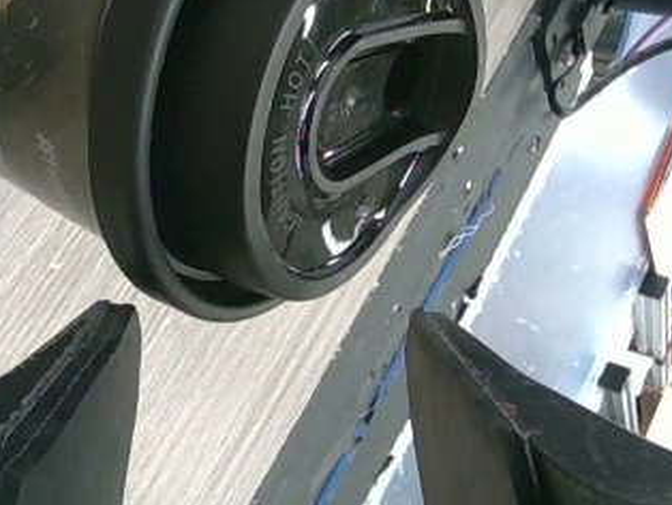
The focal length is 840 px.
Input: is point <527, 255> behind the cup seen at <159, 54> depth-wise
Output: yes
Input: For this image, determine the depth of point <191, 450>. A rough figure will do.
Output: 32 centimeters
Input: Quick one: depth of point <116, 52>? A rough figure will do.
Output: 12 centimeters
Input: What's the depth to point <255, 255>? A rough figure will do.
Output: 13 centimeters
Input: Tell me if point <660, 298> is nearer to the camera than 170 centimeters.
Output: yes
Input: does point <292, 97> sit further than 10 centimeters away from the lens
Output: yes
